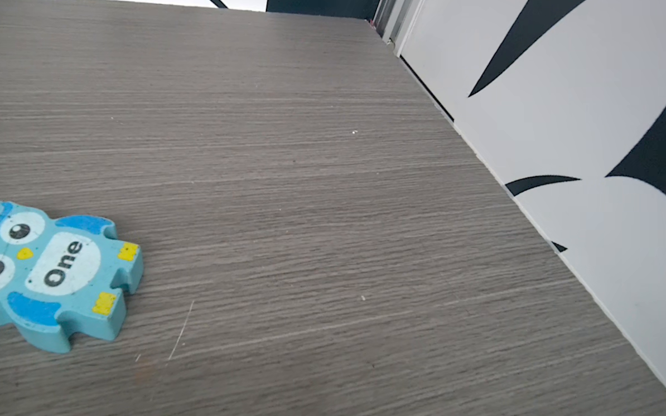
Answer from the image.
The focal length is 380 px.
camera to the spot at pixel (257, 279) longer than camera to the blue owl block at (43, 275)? yep
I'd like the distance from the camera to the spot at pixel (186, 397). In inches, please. That's 5.5 in.
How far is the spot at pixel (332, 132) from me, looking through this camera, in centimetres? 29.4 cm or so.
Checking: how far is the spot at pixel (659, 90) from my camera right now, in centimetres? 29.1 cm.
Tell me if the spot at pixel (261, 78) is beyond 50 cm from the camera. nope
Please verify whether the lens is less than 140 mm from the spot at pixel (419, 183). nope
